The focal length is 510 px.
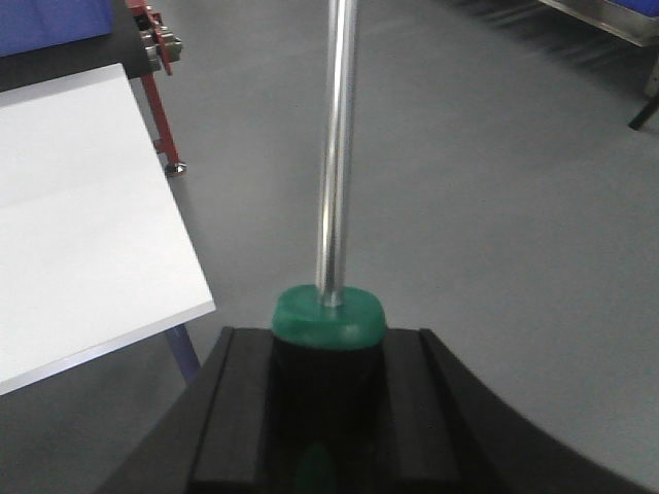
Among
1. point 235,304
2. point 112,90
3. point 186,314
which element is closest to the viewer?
point 186,314

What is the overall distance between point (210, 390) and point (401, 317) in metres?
1.404

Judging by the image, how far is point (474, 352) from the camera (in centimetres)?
136.5

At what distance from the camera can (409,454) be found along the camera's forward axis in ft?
0.248

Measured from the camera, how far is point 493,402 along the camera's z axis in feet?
0.276

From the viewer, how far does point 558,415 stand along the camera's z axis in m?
1.236

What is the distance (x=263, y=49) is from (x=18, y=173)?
203.4cm

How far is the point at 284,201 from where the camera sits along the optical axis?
72.22 inches

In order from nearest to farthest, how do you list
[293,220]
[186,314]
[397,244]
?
[186,314] < [397,244] < [293,220]

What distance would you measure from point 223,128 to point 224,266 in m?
0.779

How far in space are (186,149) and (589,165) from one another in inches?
60.84

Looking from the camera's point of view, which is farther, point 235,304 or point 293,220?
point 293,220

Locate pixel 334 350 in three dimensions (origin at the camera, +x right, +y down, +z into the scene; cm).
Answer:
(0.1, 2.4, 9.9)

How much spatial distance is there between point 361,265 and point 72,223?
1.011 metres

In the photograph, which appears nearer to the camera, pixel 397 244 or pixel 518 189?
pixel 397 244

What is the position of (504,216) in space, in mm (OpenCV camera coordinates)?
(588, -41, 1714)

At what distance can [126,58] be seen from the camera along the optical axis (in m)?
1.039

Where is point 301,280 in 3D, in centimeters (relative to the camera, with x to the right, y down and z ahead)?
(-8.3, 15.9, 157.5)

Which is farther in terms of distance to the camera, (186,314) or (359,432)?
(186,314)

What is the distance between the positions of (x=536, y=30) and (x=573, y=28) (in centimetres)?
18.4

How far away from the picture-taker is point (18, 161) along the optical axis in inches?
32.28

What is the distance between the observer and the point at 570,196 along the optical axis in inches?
69.43

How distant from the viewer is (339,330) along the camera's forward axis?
0.327 ft
